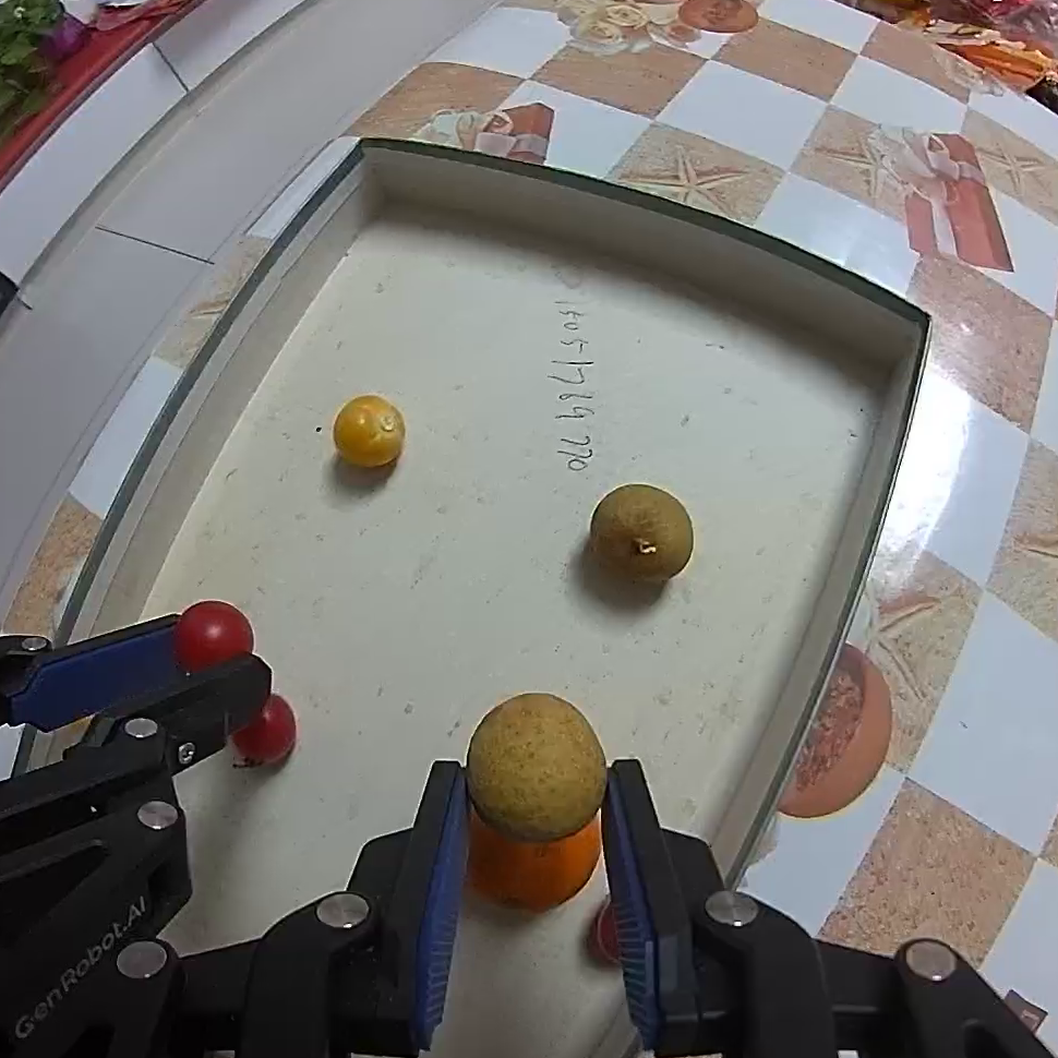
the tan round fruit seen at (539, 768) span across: 0.024 m
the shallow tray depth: 0.211 m
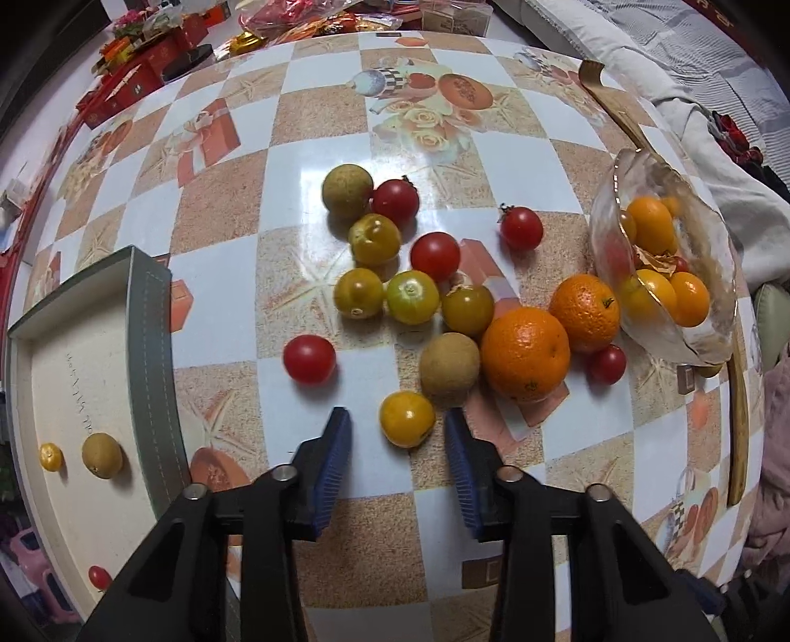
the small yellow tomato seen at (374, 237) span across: 0.022 m
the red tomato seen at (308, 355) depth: 0.116 m
